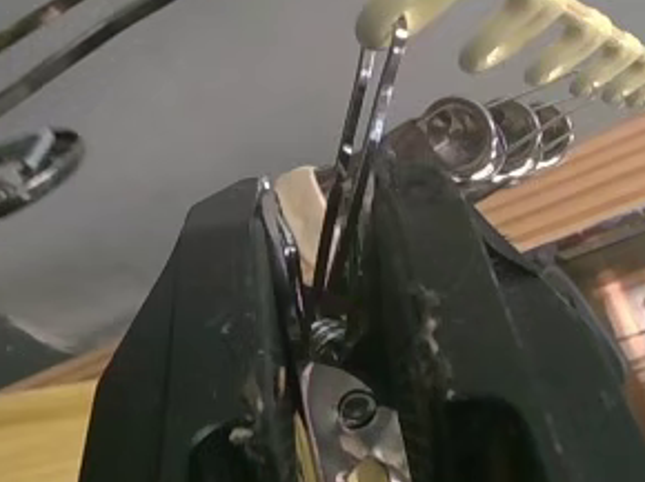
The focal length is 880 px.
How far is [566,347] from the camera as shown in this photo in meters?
0.072

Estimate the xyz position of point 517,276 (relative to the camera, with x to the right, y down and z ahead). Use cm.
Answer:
(1.7, 0.3, 8.0)

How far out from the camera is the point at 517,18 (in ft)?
0.460

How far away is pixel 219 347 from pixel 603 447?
0.098 ft

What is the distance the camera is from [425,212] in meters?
0.086

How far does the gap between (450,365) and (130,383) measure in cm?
2.5

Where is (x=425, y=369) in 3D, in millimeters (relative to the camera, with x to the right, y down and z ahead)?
(8, 10, 68)

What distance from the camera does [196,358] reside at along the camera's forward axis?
0.071 m

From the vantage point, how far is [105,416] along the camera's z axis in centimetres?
6.9

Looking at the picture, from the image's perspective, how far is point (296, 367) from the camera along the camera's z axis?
0.095m

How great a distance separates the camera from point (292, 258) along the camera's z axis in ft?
0.321

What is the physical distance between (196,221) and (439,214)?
0.97 inches

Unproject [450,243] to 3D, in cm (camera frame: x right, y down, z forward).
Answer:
(1.1, 0.0, 8.0)

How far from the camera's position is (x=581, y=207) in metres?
0.454

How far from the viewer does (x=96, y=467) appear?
2.61 inches
